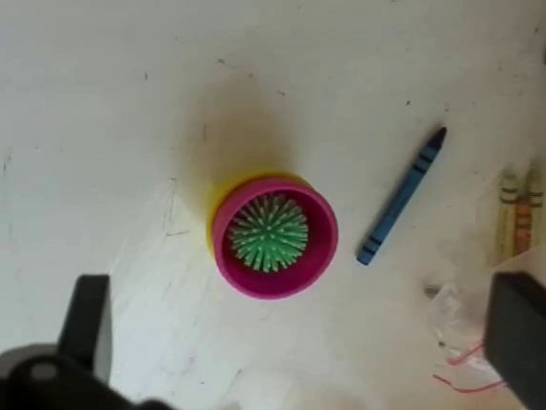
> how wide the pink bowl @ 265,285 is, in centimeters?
5.9
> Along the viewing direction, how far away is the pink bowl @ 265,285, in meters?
0.340
